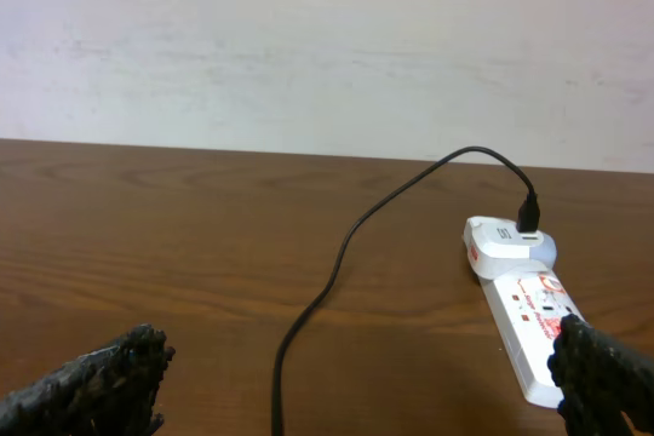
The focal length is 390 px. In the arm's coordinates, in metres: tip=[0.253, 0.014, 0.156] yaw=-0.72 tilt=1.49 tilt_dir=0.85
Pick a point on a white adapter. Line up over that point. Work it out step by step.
White adapter: pixel (512, 256)
Where the gripper would land: below the picture
Error right in the picture ≈ 0.139 m
Error up in the picture ≈ 0.208 m
Picture right, in the arm's axes = (cos(yaw), sin(yaw)) = (cos(-0.72), sin(-0.72)) = (0.752, -0.659)
Picture up, in the arm's axes = (-sin(yaw), cos(yaw)) = (0.659, 0.752)
Move = error right × picture right + error up × picture up = 0.139 × (0.752, -0.659) + 0.208 × (0.659, 0.752) = (0.242, 0.065) m
Target = tip + move = (0.253, 0.014) + (0.242, 0.065) = (0.495, 0.079) m
Length of the move = √(0.242² + 0.065²) = 0.251 m
Lined up to begin with (within 0.02 m)? 0.251 ≥ 0.02, so no
